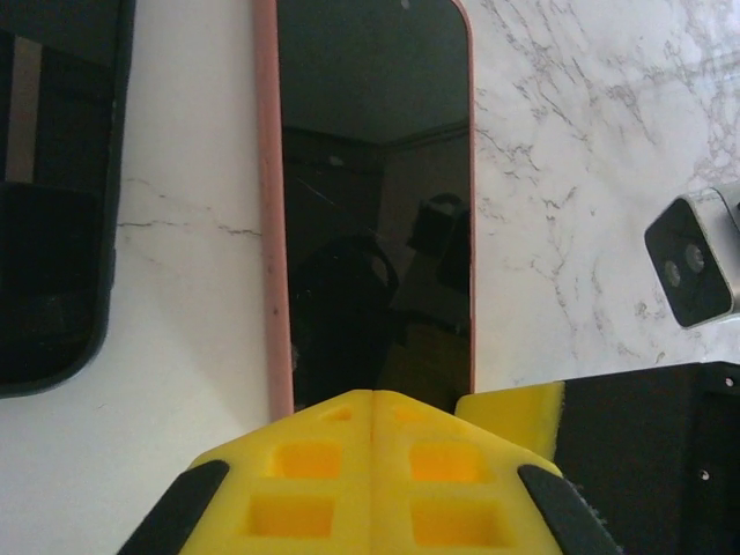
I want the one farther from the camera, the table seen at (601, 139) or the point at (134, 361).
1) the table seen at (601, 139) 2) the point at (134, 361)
1) the table seen at (601, 139)
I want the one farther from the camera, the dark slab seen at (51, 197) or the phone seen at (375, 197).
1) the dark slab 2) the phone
2) the phone
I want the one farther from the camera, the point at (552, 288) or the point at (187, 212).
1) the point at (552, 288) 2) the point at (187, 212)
1) the point at (552, 288)
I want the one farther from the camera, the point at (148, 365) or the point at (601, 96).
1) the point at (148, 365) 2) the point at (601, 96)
2) the point at (601, 96)
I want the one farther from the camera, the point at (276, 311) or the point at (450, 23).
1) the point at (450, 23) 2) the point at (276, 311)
1) the point at (450, 23)
